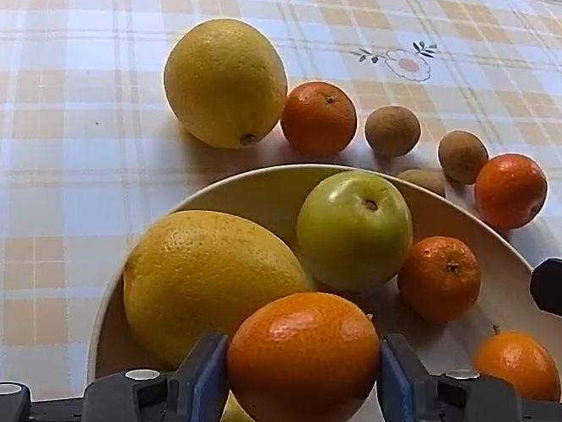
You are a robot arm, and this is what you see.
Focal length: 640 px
If the green apple seen at (355,230) is to end up where the large lemon seen at (224,78) is now, must it go left or right in the camera view? -> Left.
From the camera's view, does putting your hand on the left side of the large lemon seen at (224,78) and pushing move the large lemon seen at (224,78) toward the green apple seen at (355,230)? -> Yes.
